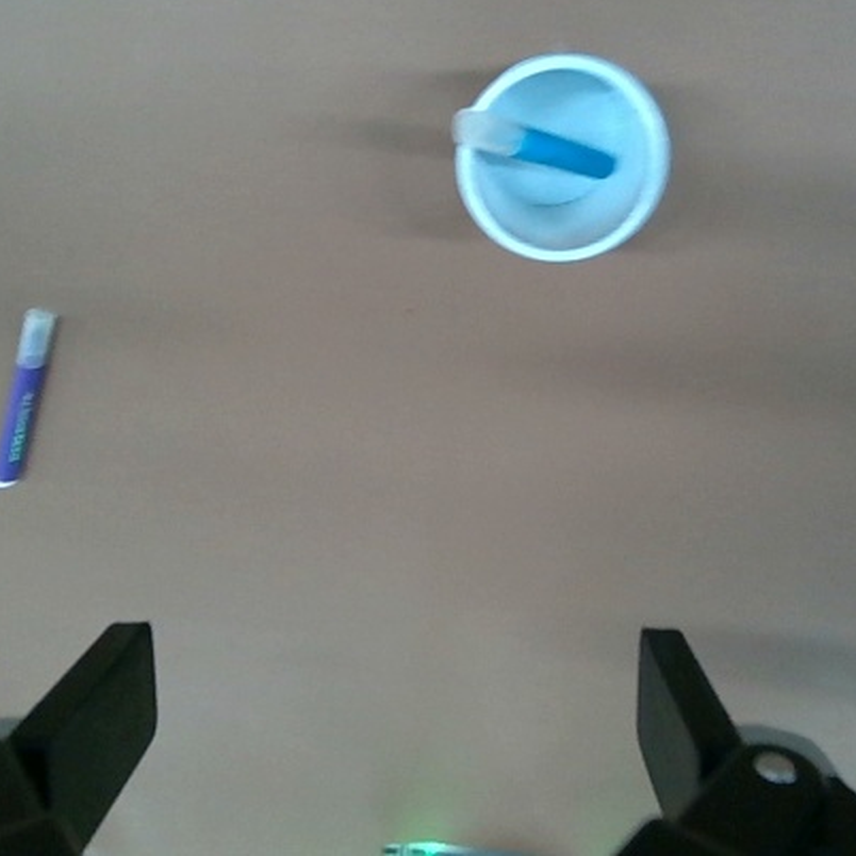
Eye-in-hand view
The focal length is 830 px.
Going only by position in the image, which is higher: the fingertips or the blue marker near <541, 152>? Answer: the blue marker near <541, 152>
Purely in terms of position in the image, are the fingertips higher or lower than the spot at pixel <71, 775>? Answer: higher
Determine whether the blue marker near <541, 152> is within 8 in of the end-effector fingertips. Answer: no
